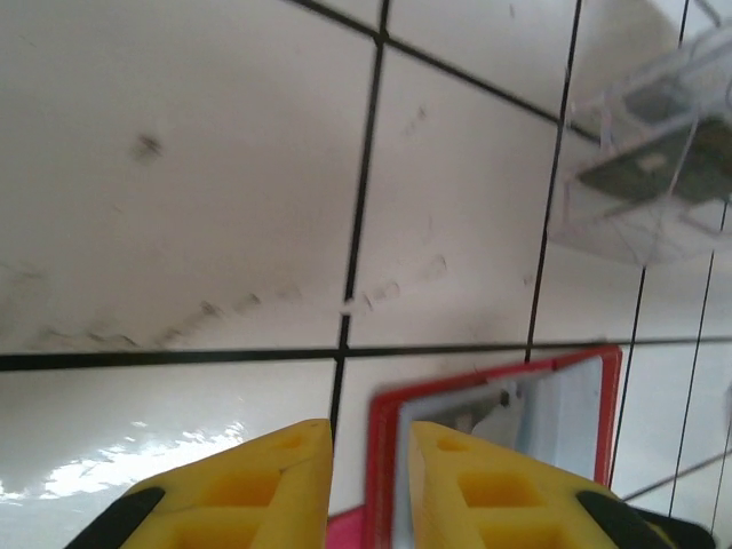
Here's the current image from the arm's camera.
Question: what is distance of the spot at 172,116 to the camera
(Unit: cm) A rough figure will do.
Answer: ~11 cm

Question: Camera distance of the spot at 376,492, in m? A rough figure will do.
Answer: ~0.16 m

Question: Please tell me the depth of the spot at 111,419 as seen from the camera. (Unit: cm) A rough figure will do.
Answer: ~11 cm

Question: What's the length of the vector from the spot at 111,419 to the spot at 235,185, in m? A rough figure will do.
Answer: ~0.07 m

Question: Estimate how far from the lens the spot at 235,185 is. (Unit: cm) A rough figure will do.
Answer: ~12 cm

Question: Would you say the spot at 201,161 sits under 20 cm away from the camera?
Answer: Yes

